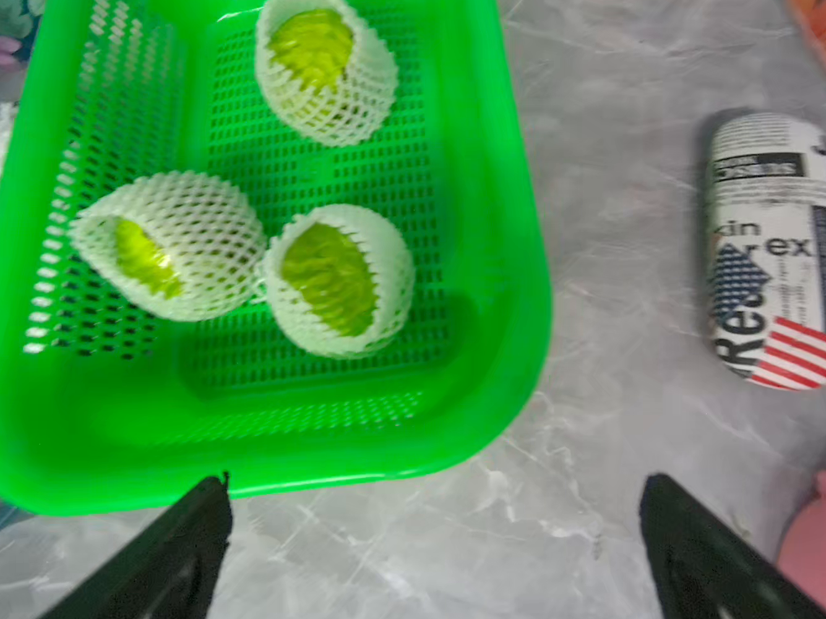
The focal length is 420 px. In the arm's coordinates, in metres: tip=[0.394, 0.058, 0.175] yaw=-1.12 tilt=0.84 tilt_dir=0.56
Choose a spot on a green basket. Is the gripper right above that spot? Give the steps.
Green basket: at (110, 404)
Where the gripper would land: (447, 473)
Gap right in the image ≈ -0.185 m
Gap up in the image ≈ 0.025 m
Image right, in the arm's axes = (cos(yaw), sin(yaw)) = (cos(-1.12), sin(-1.12)) = (0.436, -0.900)
Image up, in the arm's axes = (-sin(yaw), cos(yaw)) = (0.900, 0.436)
Move = gap right * image right + gap up * image up = -0.185 * (0.436, -0.900) + 0.025 * (0.900, 0.436) = (-0.058, 0.177) m
Target = tip + move = (0.394, 0.058) + (-0.058, 0.177) = (0.336, 0.235) m
Distance to move = sqrt((-0.058)^2 + 0.177^2) = 0.186 m
Lined up (within 0.02 m)? 0.186 >= 0.02, so no
